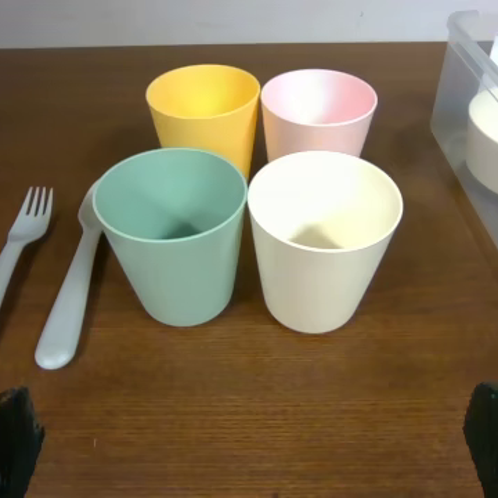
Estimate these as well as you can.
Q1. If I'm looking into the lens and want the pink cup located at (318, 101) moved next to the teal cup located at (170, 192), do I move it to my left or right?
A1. Right

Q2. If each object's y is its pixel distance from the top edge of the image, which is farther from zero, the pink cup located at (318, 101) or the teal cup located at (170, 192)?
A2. The teal cup

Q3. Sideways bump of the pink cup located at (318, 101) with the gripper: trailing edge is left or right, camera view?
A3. Left

